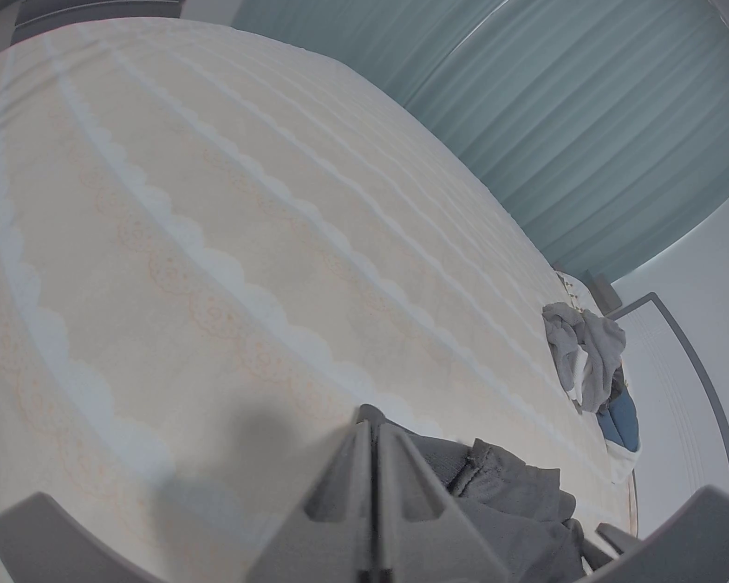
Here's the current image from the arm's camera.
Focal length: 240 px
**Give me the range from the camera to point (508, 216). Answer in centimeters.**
Close to 90.5 cm.

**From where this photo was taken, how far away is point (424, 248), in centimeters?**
It's 23.6 cm away.

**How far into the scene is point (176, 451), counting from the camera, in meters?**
About 0.060 m from the camera.

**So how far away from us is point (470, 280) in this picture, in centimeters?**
That's 26.4 cm.

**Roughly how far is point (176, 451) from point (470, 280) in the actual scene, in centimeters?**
About 28.6 cm, straight-line.

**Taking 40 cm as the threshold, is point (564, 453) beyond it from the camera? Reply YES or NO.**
NO

